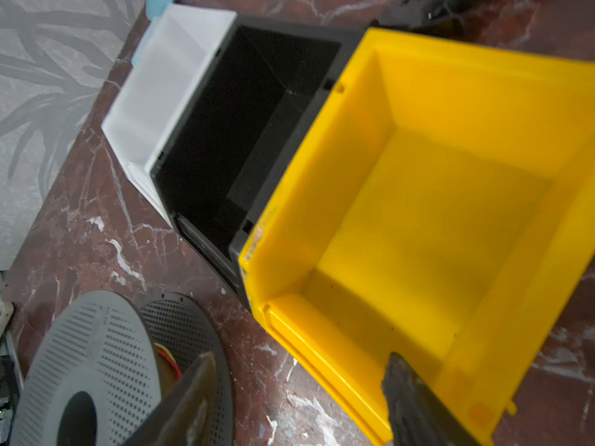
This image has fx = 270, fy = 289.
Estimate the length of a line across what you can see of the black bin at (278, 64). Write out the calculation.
Physical size ≈ 17.8 cm
Opposite edges: (195, 248), (290, 23)
Apparent size = sqrt((290 - 195)^2 + (248 - 23)^2) = 244 px
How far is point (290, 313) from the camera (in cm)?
17.0
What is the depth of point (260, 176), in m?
0.260
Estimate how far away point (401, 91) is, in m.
0.161
